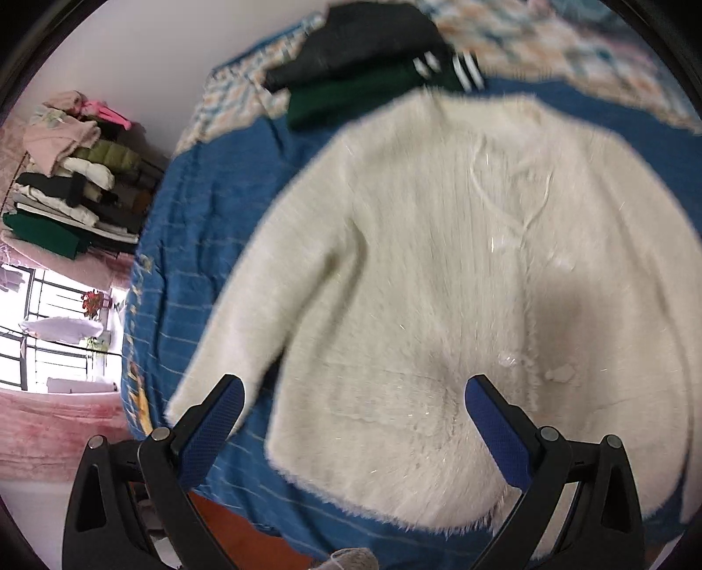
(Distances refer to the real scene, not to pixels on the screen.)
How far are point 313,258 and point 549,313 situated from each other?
24.5 centimetres

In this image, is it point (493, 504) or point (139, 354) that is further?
point (139, 354)

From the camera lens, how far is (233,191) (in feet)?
1.69

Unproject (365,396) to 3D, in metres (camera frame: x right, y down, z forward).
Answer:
(0.015, 0.095, 0.252)

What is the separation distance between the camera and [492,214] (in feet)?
0.73

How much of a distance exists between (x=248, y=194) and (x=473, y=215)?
430 mm

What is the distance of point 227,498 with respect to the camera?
27.7 cm

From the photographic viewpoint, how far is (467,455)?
178 mm

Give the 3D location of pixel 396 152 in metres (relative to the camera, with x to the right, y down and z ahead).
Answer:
(0.056, -0.175, 0.290)

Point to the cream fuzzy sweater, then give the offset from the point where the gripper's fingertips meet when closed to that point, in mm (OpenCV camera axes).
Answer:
[460, 271], offset (99, -59, 97)

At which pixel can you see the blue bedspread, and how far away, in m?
[211,227], 0.521 m

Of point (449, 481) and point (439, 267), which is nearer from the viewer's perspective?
point (449, 481)

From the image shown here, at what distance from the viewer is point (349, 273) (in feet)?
0.95

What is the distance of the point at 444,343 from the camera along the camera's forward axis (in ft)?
0.73

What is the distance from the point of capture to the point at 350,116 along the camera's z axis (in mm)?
370

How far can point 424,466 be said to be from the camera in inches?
7.51

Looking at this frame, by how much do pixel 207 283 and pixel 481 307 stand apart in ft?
1.60

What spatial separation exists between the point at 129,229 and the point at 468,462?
1.80 meters
